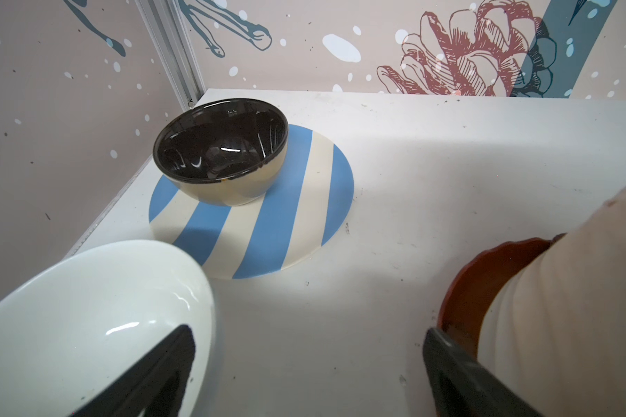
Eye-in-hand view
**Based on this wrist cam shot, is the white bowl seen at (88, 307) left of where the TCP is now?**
Yes.

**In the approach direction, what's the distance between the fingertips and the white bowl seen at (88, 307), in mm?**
29

